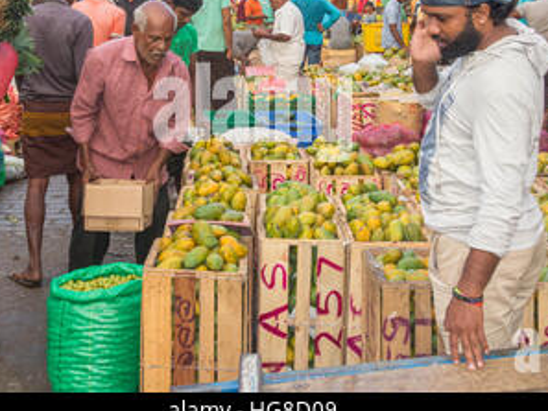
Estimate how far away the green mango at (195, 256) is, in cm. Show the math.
Edge pixels: (183, 266), (209, 250)
Actual size ≈ 13.3 cm
Size in pixels = sqrt((209 - 183)^2 + (266 - 250)^2) = 31 px
Focal length ≈ 790 px
Distance = focal length * actual size / size in pixels = 790 * 13.3 / 31 = 338.9 cm
